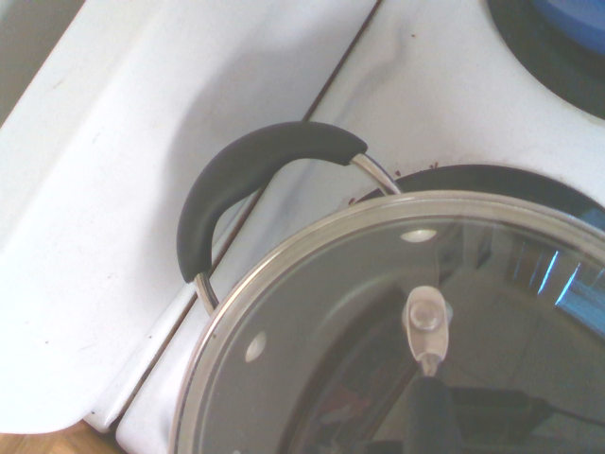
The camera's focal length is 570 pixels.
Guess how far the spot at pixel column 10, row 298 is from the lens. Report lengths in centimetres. 20 centimetres.
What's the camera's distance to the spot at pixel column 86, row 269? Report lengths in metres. 0.22 metres.
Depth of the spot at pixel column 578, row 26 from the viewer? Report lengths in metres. 0.25 metres.
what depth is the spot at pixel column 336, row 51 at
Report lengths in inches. 11 inches.
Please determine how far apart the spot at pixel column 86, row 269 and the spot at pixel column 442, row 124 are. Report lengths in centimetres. 18 centimetres.
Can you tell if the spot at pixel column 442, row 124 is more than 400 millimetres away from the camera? No.
